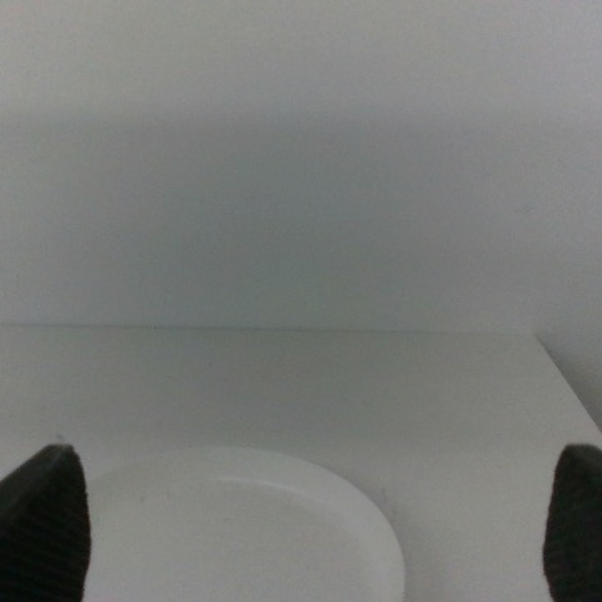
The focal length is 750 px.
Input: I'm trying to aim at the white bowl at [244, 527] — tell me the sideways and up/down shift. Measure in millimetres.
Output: 24mm to the left, 189mm down
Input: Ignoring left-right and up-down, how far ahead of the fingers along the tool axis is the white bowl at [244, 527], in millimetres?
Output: 250mm
